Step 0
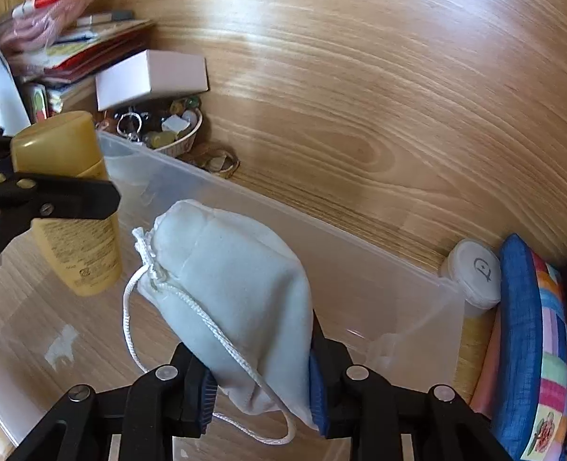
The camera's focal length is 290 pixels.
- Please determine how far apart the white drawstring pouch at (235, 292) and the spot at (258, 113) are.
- About 19.5 cm.
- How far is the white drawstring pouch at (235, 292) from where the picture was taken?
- About 8.5 cm.
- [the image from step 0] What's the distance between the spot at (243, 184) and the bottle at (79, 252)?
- About 16.6 cm.
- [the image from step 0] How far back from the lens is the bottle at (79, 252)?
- About 12.2 cm.
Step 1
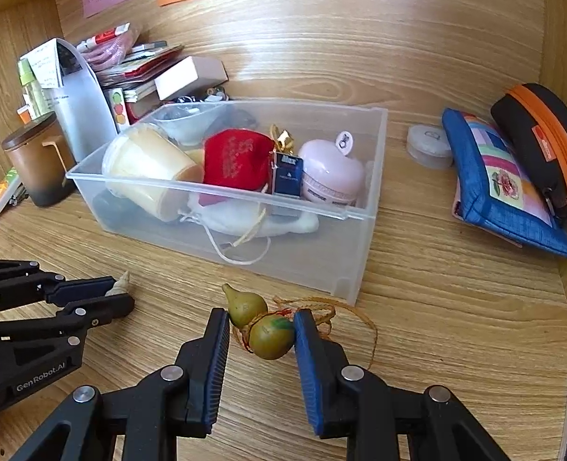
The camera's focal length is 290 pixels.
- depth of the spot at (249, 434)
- About 12.5 cm.
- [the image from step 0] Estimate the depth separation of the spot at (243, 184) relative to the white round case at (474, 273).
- About 6.5 cm.
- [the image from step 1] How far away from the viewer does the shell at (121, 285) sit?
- About 19.3 cm.
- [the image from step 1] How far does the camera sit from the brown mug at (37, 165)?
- About 26.2 cm.
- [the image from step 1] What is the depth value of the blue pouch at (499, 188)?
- About 18.1 cm.
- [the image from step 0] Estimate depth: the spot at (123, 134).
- About 19.7 cm.
